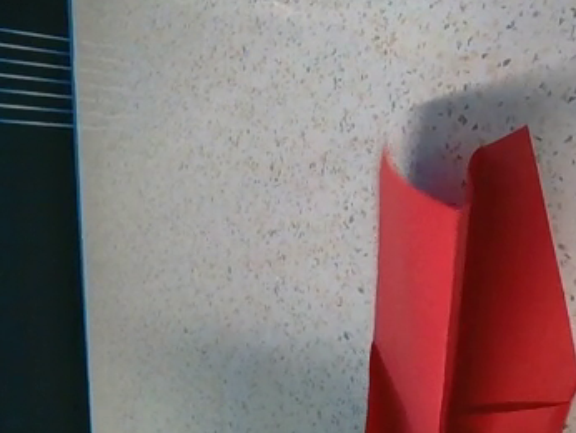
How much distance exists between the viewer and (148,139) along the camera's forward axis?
1.912ft

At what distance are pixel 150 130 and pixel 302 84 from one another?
0.248m

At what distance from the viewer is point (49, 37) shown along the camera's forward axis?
0.830m

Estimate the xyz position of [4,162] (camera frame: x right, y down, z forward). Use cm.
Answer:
(-33.0, -6.2, 78.9)

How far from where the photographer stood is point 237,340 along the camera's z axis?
0.432 metres

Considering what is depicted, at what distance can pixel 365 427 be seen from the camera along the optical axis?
0.289 meters

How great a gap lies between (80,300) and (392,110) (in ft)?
1.984

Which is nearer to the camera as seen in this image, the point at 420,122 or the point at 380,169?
the point at 420,122

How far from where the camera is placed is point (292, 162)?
0.372 meters

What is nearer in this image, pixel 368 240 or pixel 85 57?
pixel 368 240

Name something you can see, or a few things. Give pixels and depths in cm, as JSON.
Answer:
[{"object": "paper plane", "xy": [471, 370], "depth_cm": 23.8}]

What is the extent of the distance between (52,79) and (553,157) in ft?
2.381

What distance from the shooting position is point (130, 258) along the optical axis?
0.627 m

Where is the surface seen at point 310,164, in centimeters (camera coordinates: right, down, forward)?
(1.2, -2.8, 35.7)

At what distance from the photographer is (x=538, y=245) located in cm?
22.3

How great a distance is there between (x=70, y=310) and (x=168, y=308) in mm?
308

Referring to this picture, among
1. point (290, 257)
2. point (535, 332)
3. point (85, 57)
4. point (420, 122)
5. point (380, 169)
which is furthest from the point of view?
point (85, 57)

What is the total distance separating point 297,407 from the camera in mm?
365
